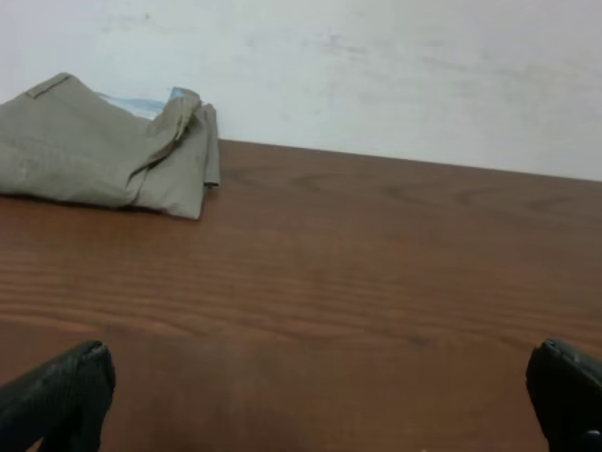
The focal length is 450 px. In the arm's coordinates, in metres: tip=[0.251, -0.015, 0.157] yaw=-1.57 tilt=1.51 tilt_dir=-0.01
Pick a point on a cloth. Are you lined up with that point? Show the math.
Cloth: pixel (63, 148)
Where the gripper would land if lowered straight down: below the image
Gap right in the image ≈ -0.223 m
Gap up in the image ≈ 0.319 m
Image right, in the arm's axes = (cos(yaw), sin(yaw)) = (cos(-1.57), sin(-1.57)) = (0.001, -1.000)
Image up, in the arm's axes = (-sin(yaw), cos(yaw)) = (1.000, 0.001)
Move = gap right × image right + gap up × image up = -0.223 × (0.001, -1.000) + 0.319 × (1.000, 0.001) = (0.319, 0.223) m
Target = tip + move = (0.251, -0.015) + (0.319, 0.223) = (0.570, 0.208) m
Length of the move = √(0.319² + 0.223²) = 0.389 m
Lined up (within 0.02 m)? 0.389 ≥ 0.02, so no
